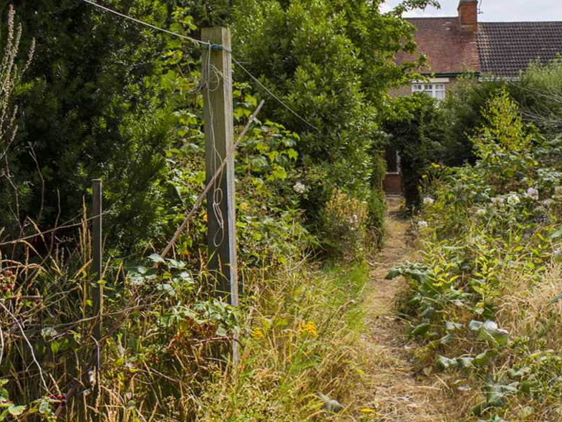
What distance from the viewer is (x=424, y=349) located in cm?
452

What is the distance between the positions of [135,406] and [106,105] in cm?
151

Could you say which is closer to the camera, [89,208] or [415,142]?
[89,208]

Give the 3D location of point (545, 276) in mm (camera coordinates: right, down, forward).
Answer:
(1823, 457, 4182)

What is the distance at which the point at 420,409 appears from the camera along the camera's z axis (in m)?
3.77

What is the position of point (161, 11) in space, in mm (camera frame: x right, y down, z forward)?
(-660, -1168, 3982)

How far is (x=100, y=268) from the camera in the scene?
9.76 feet

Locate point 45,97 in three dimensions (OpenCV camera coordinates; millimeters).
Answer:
(-1059, -538, 3313)

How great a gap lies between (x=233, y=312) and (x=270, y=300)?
99 centimetres

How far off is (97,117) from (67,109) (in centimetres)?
14

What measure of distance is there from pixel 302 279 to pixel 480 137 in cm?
655

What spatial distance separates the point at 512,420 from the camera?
273cm

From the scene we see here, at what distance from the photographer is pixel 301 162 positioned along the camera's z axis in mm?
8034

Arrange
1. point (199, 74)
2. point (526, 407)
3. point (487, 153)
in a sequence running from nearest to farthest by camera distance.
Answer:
point (526, 407) → point (199, 74) → point (487, 153)

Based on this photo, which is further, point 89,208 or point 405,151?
point 405,151

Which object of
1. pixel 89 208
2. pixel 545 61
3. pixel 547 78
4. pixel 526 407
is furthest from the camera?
pixel 545 61

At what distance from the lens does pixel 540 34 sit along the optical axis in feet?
77.6

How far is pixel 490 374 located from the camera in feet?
11.9

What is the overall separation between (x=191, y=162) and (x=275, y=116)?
11.9 ft

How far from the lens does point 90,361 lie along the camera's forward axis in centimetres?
294

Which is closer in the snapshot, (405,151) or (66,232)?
(66,232)

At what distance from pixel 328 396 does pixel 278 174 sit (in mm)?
2261

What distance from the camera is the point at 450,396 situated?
3.79 metres
